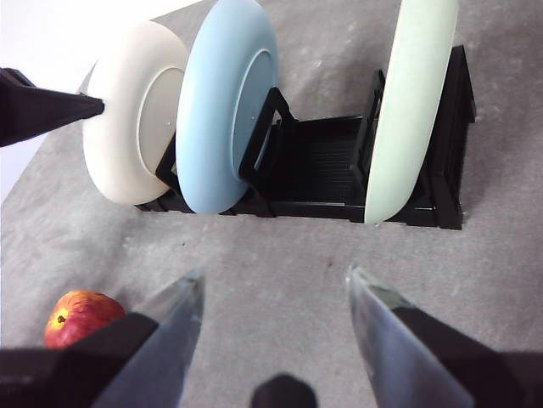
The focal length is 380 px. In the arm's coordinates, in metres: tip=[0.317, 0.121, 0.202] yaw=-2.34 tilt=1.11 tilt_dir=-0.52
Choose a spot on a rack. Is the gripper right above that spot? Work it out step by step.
Rack: pixel (323, 170)
Spot straight below the gripper: (397, 396)
Gap right in the image ≈ -0.031 m
Gap up in the image ≈ 0.209 m
Image right, in the arm's axes = (cos(yaw), sin(yaw)) = (cos(-2.34), sin(-2.34)) = (-0.696, -0.718)
Image up, in the arm's axes = (-sin(yaw), cos(yaw)) = (0.718, -0.696)
Move = gap right × image right + gap up × image up = -0.031 × (-0.696, -0.718) + 0.209 × (0.718, -0.696) = (0.172, -0.123) m
Goal = tip + move = (0.317, 0.121) + (0.172, -0.123) = (0.489, -0.002) m
Length of the move = √(0.172² + (-0.123)²) = 0.211 m
Lined up (within 0.02 m)? 0.211 ≥ 0.02, so no
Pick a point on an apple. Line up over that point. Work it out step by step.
Apple: pixel (80, 316)
Spot straight below the gripper: (397, 396)
Gap right in the image ≈ -0.286 m
Gap up in the image ≈ 0.088 m
Image right, in the arm's axes = (cos(yaw), sin(yaw)) = (cos(-2.34), sin(-2.34)) = (-0.696, -0.718)
Image up, in the arm's axes = (-sin(yaw), cos(yaw)) = (0.718, -0.696)
Move = gap right × image right + gap up × image up = -0.286 × (-0.696, -0.718) + 0.088 × (0.718, -0.696) = (0.262, 0.144) m
Goal = tip + move = (0.317, 0.121) + (0.262, 0.144) = (0.579, 0.265) m
Length of the move = √(0.262² + 0.144²) = 0.299 m
Lined up to begin with (within 0.02 m)? 0.299 ≥ 0.02, so no
